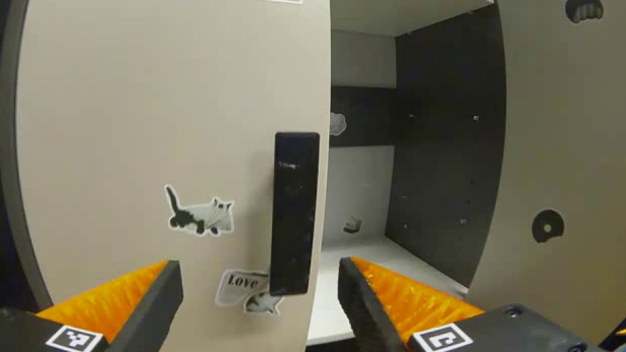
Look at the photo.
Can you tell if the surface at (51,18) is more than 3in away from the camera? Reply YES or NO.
YES
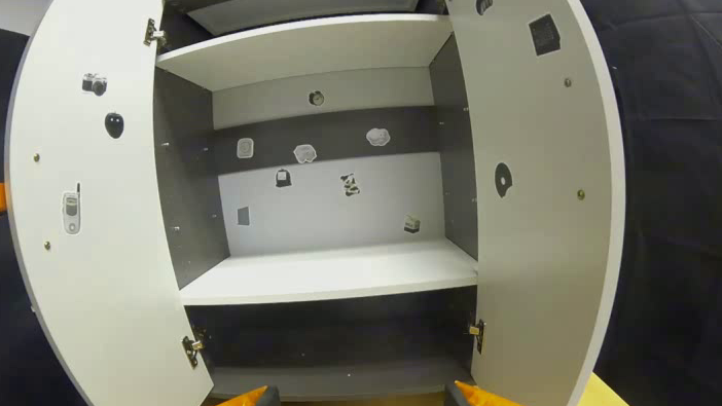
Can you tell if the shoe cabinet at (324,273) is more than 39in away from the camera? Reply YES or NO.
NO
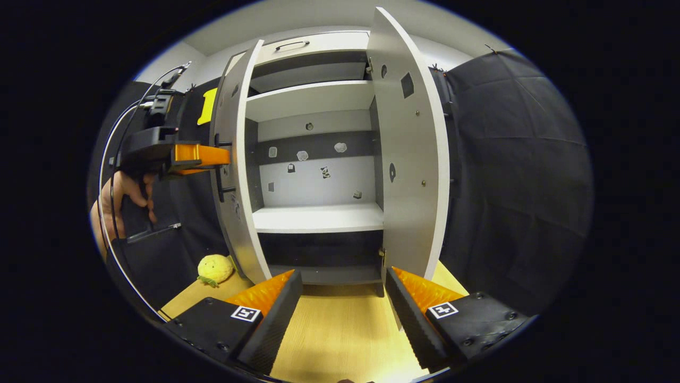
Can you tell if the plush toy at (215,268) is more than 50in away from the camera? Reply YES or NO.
NO
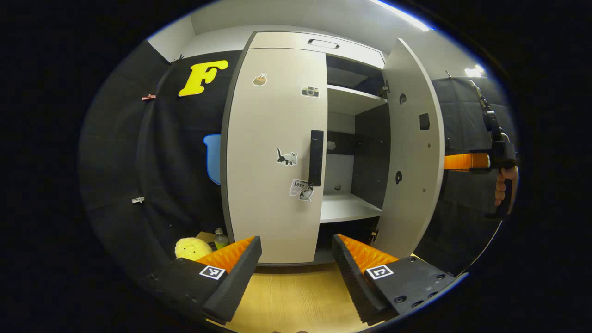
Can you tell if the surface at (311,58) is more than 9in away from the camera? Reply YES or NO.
YES
